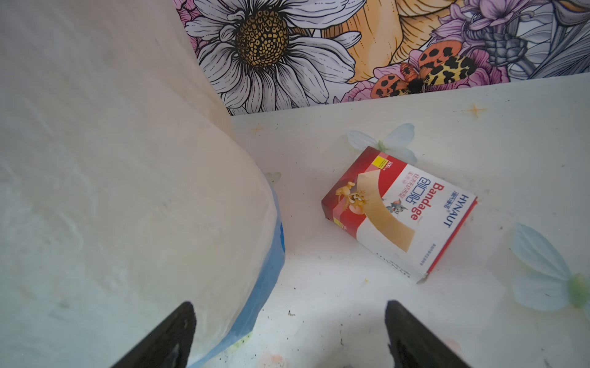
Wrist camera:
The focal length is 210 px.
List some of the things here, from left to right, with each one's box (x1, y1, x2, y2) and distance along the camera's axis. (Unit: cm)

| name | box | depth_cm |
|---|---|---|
| white plastic bag | [0, 0, 277, 367] | 8.1 |
| red white bandage box | [322, 147, 477, 282] | 22.6 |

